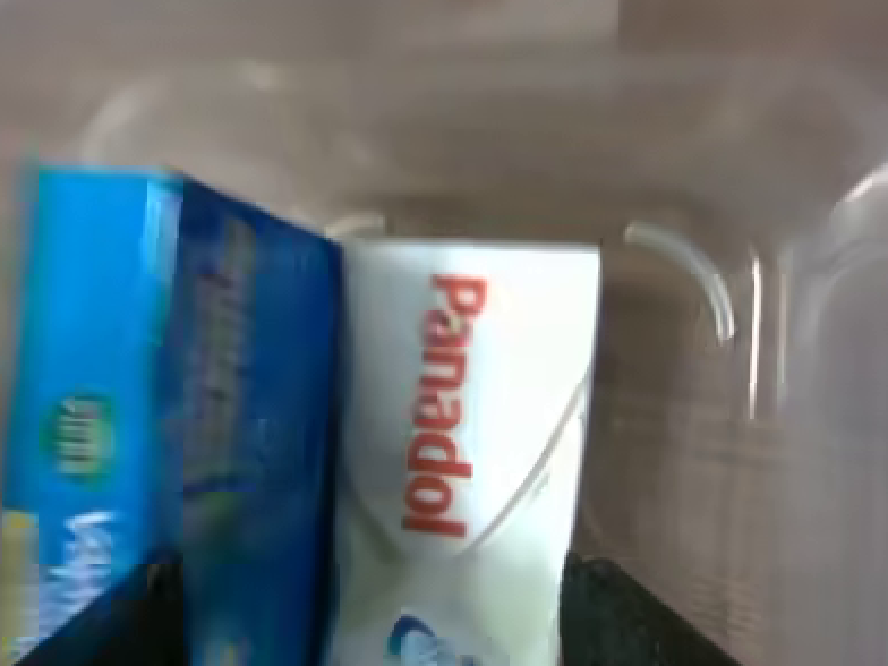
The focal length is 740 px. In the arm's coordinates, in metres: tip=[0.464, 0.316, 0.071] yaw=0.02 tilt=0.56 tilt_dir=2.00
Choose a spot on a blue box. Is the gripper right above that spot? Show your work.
Blue box: at (166, 456)
Where the gripper would land: (434, 540)
Offset right in the picture ≈ -0.027 m
Offset up in the picture ≈ 0.017 m
Picture right, in the arm's axes = (cos(yaw), sin(yaw)) = (cos(0.02), sin(0.02)) = (1.000, 0.020)
Picture up, in the arm's axes = (-sin(yaw), cos(yaw)) = (-0.020, 1.000)
Move = offset right × picture right + offset up × picture up = -0.027 × (1.000, 0.020) + 0.017 × (-0.020, 1.000) = (-0.027, 0.016) m
New position = tip + move = (0.464, 0.316) + (-0.027, 0.016) = (0.437, 0.332) m
Distance to move = √((-0.027)² + 0.016²) = 0.031 m
Lined up (within 0.02 m)? 0.031 ≥ 0.02, so no
